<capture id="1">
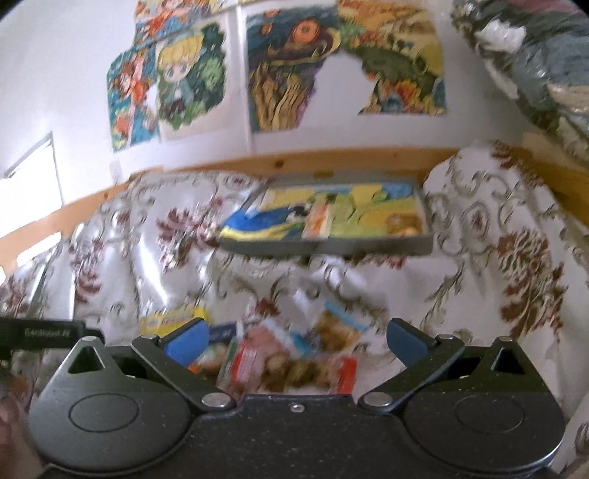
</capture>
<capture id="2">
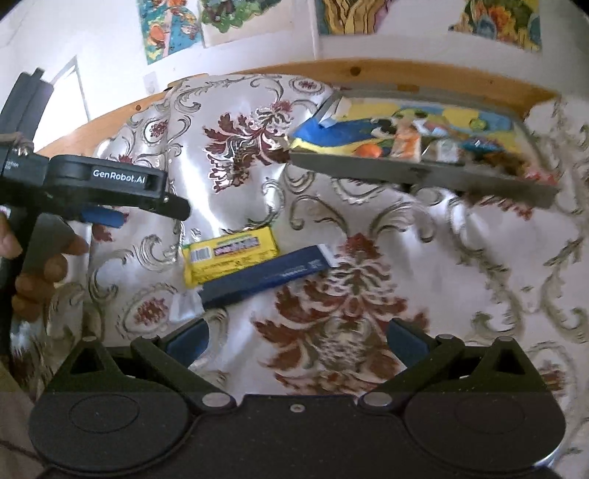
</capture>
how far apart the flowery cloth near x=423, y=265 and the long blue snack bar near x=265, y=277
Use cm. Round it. 16 centimetres
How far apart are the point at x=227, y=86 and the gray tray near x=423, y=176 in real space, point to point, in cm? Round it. 36 centimetres
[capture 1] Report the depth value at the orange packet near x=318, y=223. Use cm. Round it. It's 44 centimetres away.
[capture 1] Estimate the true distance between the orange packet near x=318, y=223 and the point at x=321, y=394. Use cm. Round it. Estimated: 27 centimetres.
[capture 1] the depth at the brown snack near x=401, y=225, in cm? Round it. The brown snack near x=401, y=225 sits about 44 centimetres away.
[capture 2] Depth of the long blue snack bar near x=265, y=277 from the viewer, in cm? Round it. Roughly 26 centimetres.
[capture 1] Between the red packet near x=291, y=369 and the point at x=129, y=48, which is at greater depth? The point at x=129, y=48, I'd say.
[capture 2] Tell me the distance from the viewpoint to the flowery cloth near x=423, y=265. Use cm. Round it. It's roughly 26 centimetres from the lens.
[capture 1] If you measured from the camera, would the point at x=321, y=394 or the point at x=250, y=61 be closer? The point at x=321, y=394 is nearer the lens.
